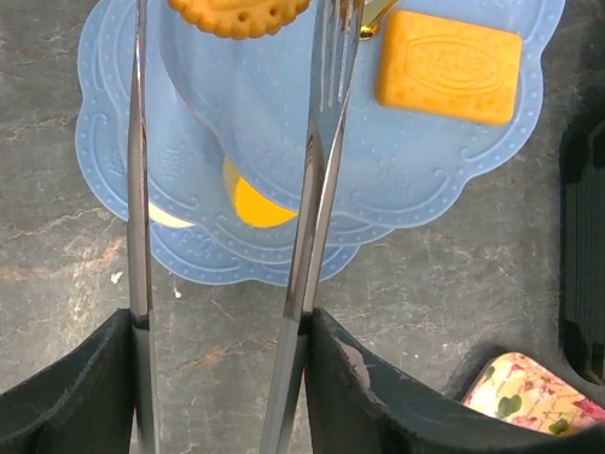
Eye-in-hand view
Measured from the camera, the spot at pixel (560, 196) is 47 cm away.
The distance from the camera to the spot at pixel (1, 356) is 35 cm.
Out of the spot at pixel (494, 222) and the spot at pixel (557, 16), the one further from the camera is the spot at pixel (494, 222).
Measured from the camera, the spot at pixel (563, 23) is 47 cm away.
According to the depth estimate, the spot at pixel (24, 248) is 36 cm from the camera.
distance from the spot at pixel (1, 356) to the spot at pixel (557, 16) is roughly 39 cm
